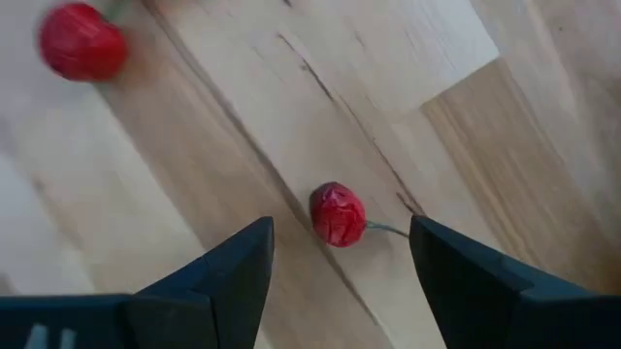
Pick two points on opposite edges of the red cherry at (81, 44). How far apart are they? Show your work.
True size ≈ 2.3 cm
Opposite edges: (58, 73), (102, 18)
Size in the image = √((102 − 58)² + (73 − 18)²) = 70 px
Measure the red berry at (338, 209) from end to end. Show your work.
True size ≈ 2.2 cm
Opposite edges: (338, 183), (338, 246)
Size in the image = 246 − 183 = 63 px
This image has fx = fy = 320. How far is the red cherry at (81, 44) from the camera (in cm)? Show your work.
Distance = focal length × true size / size in the image = 320 × 2.3 / 70 = 10.5 cm
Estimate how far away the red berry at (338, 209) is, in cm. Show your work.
Distance = focal length × true size / size in the image = 320 × 2.2 / 63 = 11.2 cm
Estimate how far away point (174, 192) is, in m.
0.126
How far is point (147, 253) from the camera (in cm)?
13.1
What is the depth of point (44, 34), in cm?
10.1
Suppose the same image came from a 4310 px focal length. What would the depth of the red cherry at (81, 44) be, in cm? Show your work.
Distance = focal length × true size / size in the image = 4310 × 2.3 / 70 = 141.6 cm
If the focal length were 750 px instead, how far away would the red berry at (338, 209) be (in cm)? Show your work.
Distance = focal length × true size / size in the image = 750 × 2.2 / 63 = 26.2 cm
